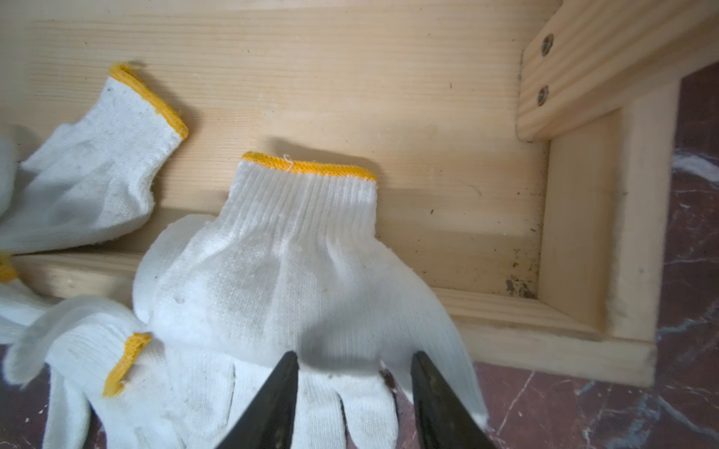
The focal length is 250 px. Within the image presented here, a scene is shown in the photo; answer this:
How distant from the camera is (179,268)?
113 mm

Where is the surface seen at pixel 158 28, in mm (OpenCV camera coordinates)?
(-132, -122, 171)

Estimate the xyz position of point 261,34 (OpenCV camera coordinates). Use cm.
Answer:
(-5.9, -11.1, 16.1)

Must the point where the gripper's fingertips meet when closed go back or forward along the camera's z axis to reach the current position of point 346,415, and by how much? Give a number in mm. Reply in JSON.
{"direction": "forward", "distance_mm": 56}

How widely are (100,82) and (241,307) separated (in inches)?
7.73

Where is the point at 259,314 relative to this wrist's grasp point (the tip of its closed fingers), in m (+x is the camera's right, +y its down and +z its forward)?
(-0.039, -0.015, 0.008)

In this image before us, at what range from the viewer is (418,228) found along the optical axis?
5.84 inches

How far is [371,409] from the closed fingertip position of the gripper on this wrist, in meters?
0.069

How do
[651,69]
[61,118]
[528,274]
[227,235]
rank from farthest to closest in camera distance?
[61,118], [528,274], [227,235], [651,69]

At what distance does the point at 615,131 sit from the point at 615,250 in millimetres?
42

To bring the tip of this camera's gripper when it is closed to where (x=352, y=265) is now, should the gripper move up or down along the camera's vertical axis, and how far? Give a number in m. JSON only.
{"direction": "up", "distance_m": 0.033}

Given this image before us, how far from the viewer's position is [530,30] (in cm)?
13.8

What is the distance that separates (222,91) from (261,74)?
2.8 centimetres

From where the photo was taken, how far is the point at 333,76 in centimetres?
15.5

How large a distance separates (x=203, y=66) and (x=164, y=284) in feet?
0.443

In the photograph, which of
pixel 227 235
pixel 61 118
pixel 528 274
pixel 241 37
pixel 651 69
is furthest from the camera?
pixel 61 118

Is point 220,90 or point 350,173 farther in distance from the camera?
point 220,90

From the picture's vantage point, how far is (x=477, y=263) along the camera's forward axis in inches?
5.65

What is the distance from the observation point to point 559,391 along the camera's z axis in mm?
143

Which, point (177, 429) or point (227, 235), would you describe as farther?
point (177, 429)

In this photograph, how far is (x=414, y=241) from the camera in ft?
0.488

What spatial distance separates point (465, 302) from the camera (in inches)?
4.85

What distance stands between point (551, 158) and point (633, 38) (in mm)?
66

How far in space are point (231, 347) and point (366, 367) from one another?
0.186 feet

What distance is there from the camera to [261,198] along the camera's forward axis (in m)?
0.127

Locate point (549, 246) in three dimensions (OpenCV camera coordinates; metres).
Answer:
(0.101, 0.012, 0.130)

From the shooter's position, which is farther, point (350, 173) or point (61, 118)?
point (61, 118)
